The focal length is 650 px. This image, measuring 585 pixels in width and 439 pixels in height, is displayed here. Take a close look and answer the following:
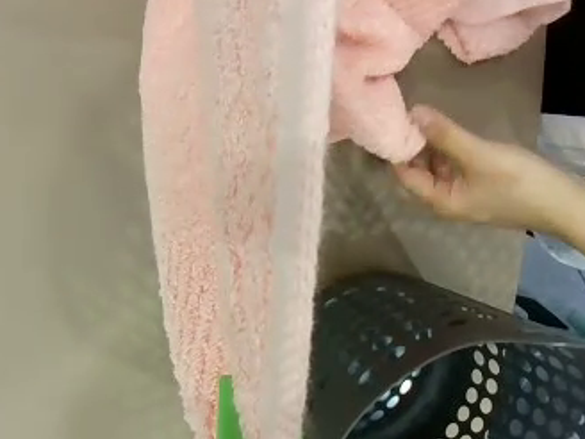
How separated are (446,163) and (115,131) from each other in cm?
25.0

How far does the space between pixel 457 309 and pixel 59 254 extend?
0.971 ft

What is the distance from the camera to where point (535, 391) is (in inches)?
19.88

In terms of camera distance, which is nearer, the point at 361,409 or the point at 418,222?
the point at 361,409

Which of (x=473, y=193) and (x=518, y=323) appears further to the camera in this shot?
(x=473, y=193)

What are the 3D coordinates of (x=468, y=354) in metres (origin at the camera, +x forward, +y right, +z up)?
(0.591, 0.169, -0.127)

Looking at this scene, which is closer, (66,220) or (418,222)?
(66,220)

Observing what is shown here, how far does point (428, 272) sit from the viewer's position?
0.58 meters

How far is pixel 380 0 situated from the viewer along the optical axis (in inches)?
18.42

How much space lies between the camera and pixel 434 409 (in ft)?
1.99

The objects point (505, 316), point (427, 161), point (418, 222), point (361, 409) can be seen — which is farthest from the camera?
point (418, 222)

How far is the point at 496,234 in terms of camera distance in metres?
0.60

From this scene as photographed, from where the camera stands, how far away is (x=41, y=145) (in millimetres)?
448

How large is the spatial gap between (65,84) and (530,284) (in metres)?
1.64

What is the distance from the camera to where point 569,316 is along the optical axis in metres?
1.89

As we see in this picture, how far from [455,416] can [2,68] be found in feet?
1.65

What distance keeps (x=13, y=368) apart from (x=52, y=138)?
0.19 meters

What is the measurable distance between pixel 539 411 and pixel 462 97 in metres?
0.28

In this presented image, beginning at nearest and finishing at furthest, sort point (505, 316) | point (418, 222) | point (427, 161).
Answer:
point (505, 316) → point (427, 161) → point (418, 222)

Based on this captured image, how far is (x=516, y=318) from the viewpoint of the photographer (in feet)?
1.31

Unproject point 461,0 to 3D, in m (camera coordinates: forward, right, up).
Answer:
(0.471, 0.133, 0.170)

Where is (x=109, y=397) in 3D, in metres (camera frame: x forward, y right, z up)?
(0.511, -0.153, -0.149)

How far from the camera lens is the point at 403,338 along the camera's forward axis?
0.41 m
